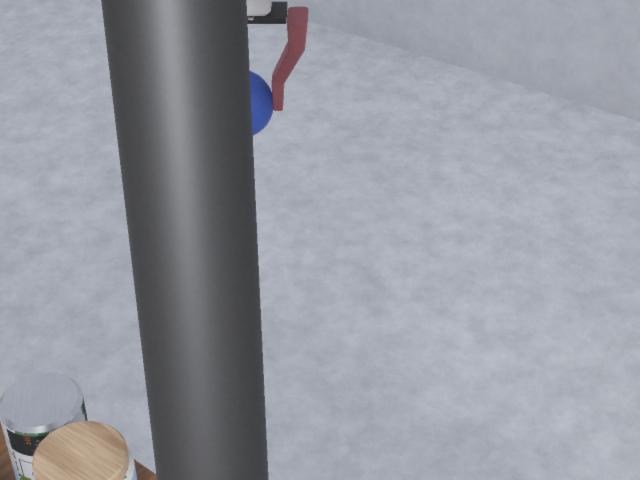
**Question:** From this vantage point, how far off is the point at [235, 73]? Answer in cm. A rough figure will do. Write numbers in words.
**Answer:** thirty-eight centimetres

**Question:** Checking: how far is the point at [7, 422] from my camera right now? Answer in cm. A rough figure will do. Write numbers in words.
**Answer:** ninety-seven centimetres

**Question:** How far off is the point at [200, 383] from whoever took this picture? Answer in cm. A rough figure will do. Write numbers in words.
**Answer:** forty-four centimetres

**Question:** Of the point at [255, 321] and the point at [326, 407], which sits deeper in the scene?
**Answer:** the point at [326, 407]

